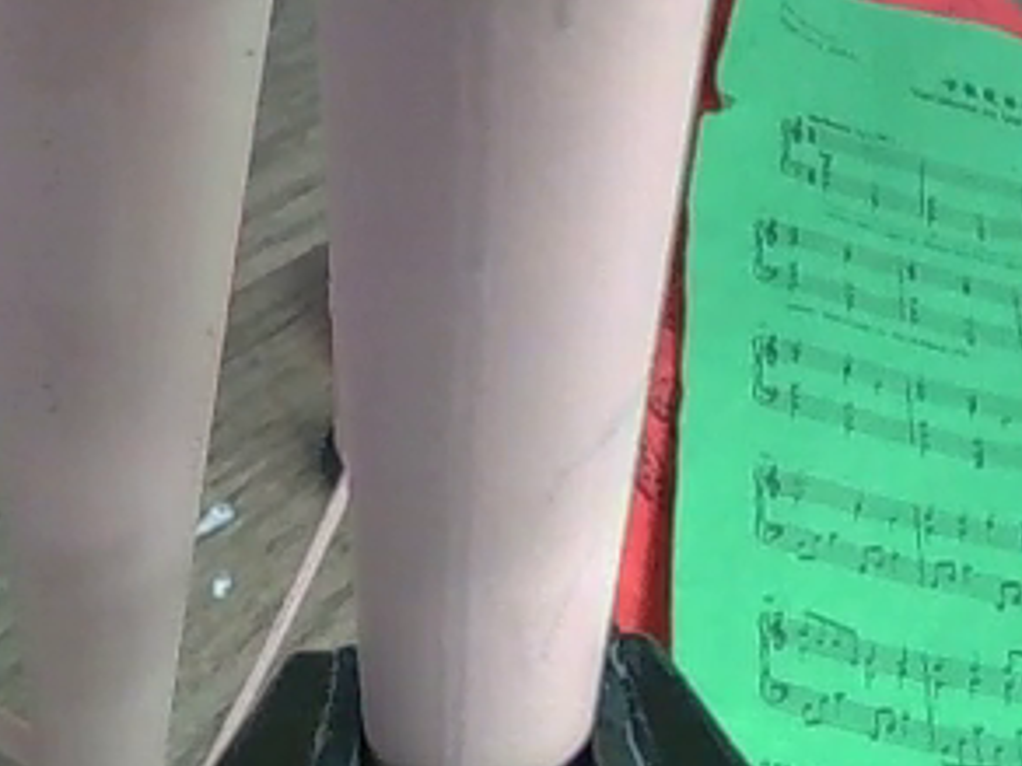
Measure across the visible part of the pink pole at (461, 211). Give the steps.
True size ≈ 1.5 cm
Edges: (330, 189), (669, 246)
Size in pixels = sqrt((669 - 330)^2 + (246 - 189)^2) = 344 px
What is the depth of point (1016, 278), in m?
0.428
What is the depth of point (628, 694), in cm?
7.9
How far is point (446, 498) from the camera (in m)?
0.063
